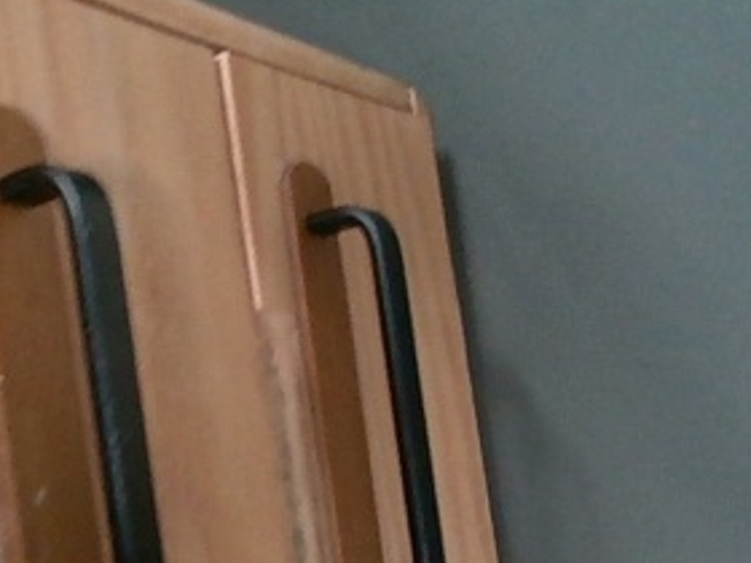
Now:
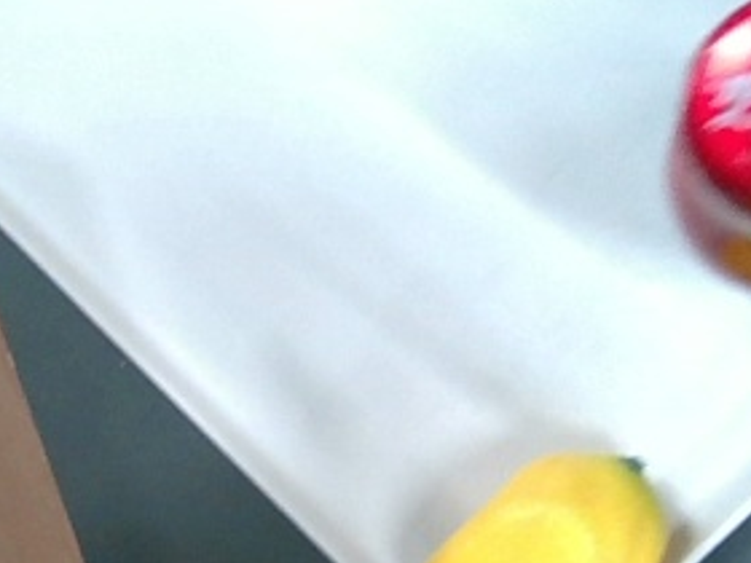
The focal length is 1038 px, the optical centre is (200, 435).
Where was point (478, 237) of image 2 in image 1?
out of view
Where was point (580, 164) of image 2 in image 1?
out of view
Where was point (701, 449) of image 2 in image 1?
out of view
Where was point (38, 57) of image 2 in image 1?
out of view
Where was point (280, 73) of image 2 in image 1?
out of view
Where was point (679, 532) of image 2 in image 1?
out of view
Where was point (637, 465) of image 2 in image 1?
out of view
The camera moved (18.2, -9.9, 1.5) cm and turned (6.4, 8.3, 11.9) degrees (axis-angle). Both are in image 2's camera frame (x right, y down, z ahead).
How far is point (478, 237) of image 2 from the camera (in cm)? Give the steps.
In image 1: out of view, so can't triangulate
Depth by eye ≈ 33.2 cm
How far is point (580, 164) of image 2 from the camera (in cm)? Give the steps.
In image 1: out of view, so can't triangulate
Depth by eye ≈ 31.4 cm
